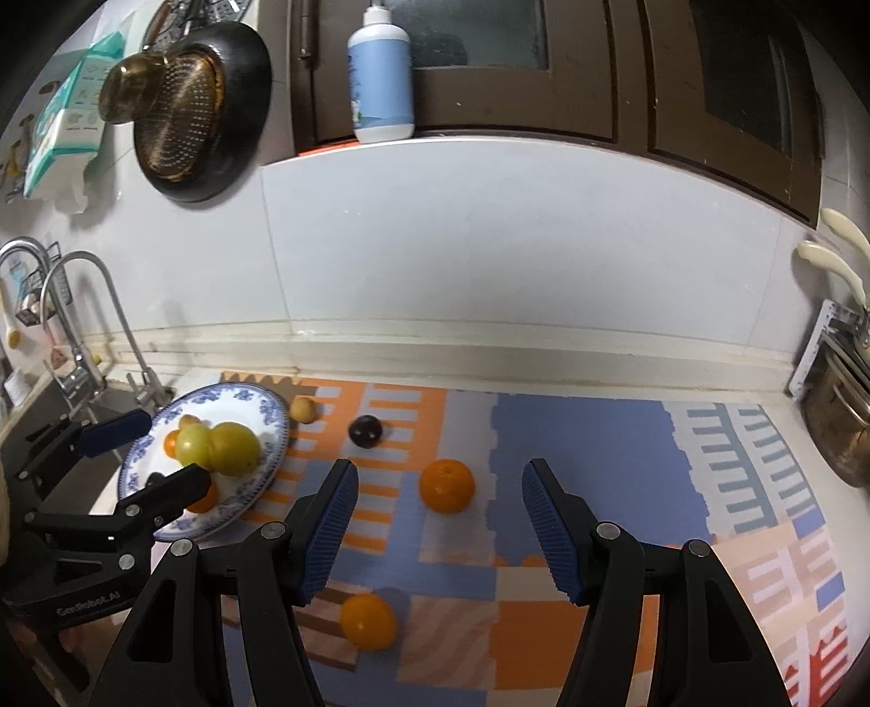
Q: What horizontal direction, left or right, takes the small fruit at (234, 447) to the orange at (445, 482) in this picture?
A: right
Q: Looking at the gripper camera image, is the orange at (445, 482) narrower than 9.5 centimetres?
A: yes
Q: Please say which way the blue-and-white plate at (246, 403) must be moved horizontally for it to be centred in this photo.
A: right
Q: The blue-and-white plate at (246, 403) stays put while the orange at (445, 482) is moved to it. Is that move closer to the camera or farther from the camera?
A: farther
